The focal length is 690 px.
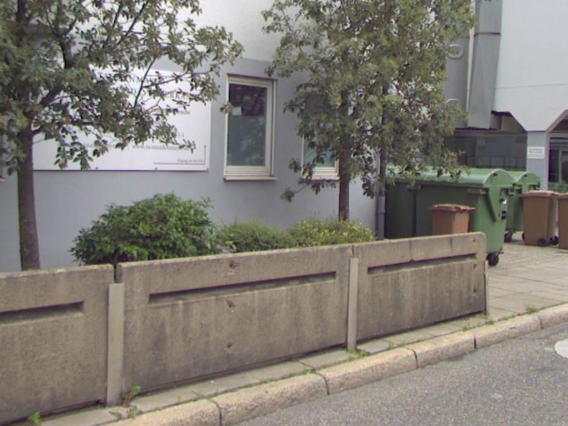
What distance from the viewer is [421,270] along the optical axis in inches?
241

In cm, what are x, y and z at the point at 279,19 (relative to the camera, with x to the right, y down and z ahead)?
(-7, -262, 954)

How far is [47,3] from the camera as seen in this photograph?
5462mm

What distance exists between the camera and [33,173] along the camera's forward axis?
6.14 metres

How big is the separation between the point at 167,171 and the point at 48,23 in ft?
9.79

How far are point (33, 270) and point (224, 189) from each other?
281cm

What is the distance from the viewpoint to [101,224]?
6.18 metres

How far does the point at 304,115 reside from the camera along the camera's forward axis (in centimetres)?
869

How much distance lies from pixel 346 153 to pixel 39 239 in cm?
428

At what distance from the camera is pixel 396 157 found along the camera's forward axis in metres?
9.48

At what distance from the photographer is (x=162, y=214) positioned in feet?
20.8

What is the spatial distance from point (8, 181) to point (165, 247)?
6.26 feet

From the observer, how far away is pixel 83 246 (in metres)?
6.20

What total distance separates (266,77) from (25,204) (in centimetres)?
453

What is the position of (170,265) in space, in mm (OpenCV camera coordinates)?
(-1029, 453, 6157)

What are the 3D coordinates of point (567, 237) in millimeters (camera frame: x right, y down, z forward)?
(5403, 436, 13637)

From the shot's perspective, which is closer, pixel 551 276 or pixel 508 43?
pixel 551 276

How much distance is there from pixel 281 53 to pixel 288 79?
6.04 feet

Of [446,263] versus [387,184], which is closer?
[446,263]

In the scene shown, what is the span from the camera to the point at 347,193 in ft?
36.1

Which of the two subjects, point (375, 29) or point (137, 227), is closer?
point (137, 227)

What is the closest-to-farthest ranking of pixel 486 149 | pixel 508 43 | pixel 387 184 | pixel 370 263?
pixel 370 263, pixel 387 184, pixel 508 43, pixel 486 149

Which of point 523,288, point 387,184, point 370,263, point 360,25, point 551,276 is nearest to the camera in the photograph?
point 370,263
